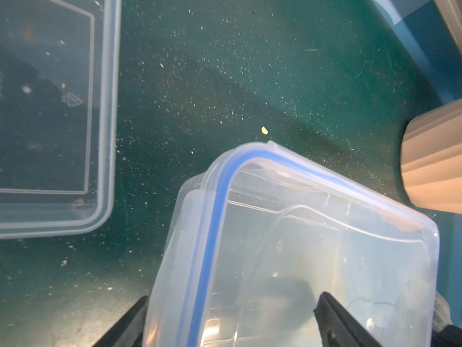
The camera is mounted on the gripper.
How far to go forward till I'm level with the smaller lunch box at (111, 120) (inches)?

roughly 2.7 inches

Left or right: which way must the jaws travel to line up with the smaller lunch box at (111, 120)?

left

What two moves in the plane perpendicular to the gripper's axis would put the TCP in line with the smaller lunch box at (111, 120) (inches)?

left 3.1 inches, up 2.7 inches

